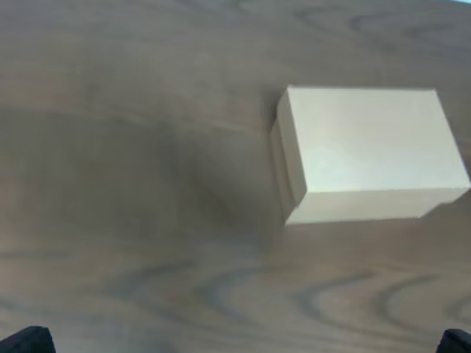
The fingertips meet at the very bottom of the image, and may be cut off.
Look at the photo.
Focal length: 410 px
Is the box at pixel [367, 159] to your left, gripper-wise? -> No.
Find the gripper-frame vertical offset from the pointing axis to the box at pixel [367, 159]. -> 8.3cm down.
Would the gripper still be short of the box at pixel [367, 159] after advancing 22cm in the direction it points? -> Yes.
